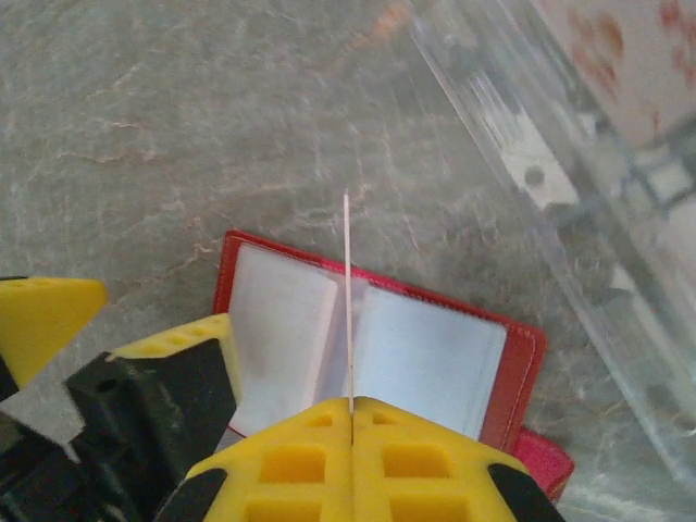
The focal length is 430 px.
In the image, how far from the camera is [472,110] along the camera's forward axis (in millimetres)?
168

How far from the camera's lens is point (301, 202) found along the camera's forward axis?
0.677ft

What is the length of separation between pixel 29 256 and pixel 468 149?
32.5 centimetres

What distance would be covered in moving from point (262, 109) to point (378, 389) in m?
0.147

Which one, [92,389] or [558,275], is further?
[558,275]

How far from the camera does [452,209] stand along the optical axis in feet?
0.571

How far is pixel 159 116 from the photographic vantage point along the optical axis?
0.246 m

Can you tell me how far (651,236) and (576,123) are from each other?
4.7cm

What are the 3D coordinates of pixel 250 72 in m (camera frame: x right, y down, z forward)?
(-0.052, -0.094, 0.216)

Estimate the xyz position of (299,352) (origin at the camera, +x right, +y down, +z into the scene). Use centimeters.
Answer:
(-2.5, 4.5, 20.2)

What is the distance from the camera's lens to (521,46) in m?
0.159

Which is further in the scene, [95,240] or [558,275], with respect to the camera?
[95,240]

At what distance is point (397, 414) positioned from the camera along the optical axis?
81 mm

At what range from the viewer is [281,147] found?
210mm

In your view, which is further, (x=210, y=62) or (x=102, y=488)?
(x=210, y=62)

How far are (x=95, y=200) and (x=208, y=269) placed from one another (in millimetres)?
107

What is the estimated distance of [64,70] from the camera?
11.16 inches
